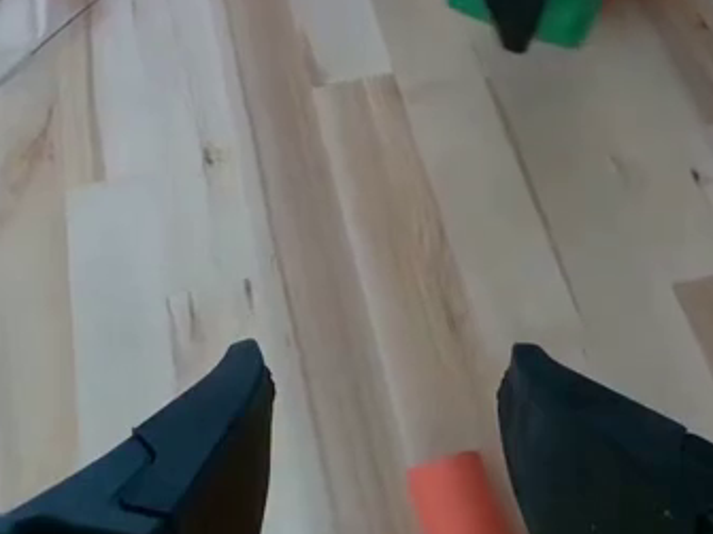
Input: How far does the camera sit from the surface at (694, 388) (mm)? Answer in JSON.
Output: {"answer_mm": 288}
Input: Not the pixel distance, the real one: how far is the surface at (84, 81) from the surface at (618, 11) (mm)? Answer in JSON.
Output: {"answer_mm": 289}
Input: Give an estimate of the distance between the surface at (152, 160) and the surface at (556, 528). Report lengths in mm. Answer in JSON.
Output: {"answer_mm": 298}
